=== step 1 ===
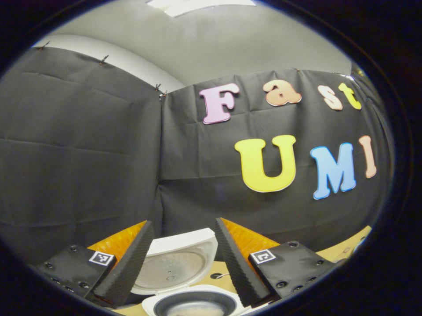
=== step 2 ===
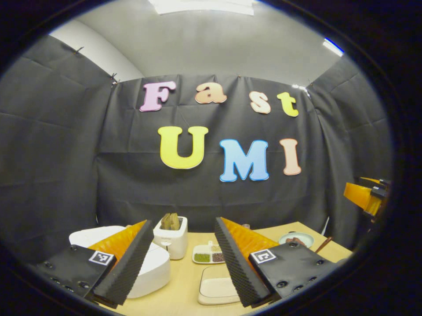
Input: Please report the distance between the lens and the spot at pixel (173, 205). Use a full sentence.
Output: The camera's distance to the spot at pixel (173, 205) comes out to 855 mm.
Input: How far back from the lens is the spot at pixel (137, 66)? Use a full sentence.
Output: Along the camera's viewing axis, the spot at pixel (137, 66) is 1988 mm out.
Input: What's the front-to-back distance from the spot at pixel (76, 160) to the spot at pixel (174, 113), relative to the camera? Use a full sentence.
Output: The camera's distance to the spot at pixel (174, 113) is greater than its distance to the spot at pixel (76, 160) by 397 mm.
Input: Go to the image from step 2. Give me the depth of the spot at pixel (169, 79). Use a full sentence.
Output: The spot at pixel (169, 79) is at a depth of 1040 mm.
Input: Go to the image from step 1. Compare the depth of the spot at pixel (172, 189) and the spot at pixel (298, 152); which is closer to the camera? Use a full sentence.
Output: Checking the spot at pixel (172, 189) against the spot at pixel (298, 152), the one with less depth is the spot at pixel (298, 152).
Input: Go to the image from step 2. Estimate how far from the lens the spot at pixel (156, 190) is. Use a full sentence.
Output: The picture puts the spot at pixel (156, 190) at a depth of 859 mm.
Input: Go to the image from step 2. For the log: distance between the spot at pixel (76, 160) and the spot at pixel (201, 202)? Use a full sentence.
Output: The spot at pixel (76, 160) and the spot at pixel (201, 202) are 908 mm apart.
